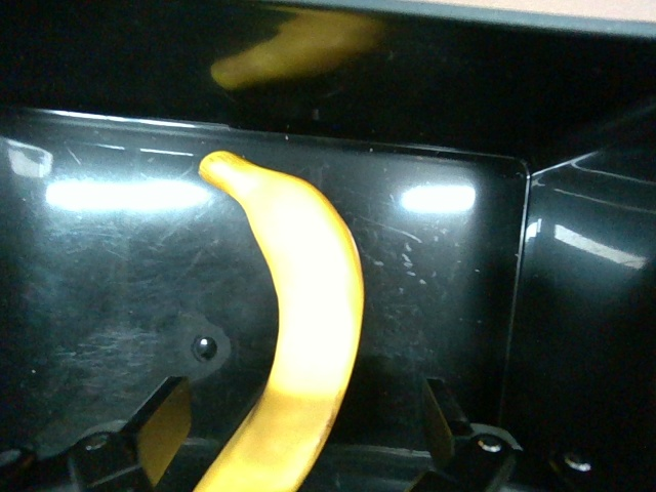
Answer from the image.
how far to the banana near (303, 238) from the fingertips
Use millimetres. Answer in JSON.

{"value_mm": 70}

